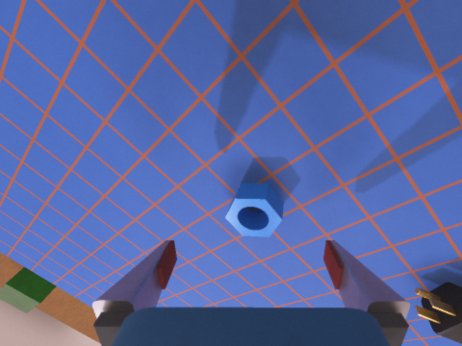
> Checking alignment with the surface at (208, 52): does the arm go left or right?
Left
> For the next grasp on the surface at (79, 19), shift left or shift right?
Left
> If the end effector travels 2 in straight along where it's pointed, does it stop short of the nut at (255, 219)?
No
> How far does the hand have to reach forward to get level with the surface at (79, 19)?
1.2 in
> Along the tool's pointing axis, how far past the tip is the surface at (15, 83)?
1.8 in
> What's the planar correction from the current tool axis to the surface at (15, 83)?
Left by 5.8 in, up by 3.6 in
